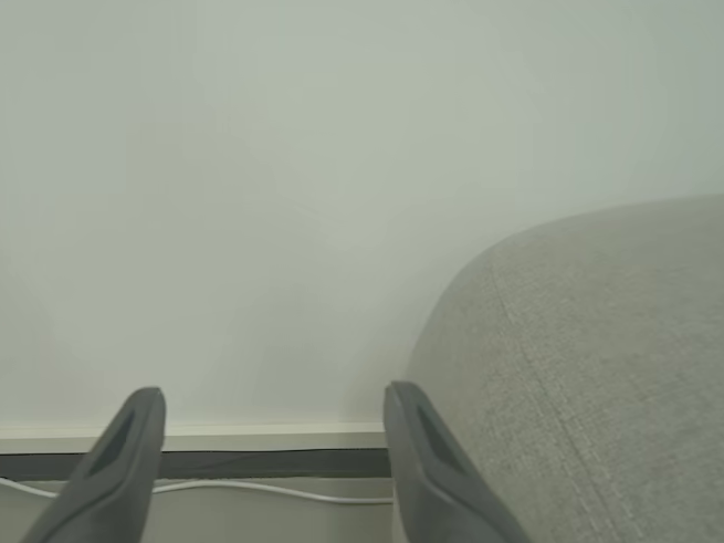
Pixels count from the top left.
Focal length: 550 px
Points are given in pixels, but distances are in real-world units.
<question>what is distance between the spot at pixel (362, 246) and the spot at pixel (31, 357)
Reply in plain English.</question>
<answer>Estimated: 353 mm.</answer>
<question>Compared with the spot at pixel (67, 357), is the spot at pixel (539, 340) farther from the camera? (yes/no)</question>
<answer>no</answer>
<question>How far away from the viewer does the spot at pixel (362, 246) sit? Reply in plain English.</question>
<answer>Close to 473 mm.</answer>
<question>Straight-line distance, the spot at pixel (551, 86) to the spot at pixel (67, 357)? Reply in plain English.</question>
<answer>Roughly 482 mm.</answer>
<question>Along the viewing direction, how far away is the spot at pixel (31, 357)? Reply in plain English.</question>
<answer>The camera is 505 mm from the spot at pixel (31, 357).</answer>
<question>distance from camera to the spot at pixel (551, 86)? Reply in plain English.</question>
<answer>Approximately 426 mm.</answer>
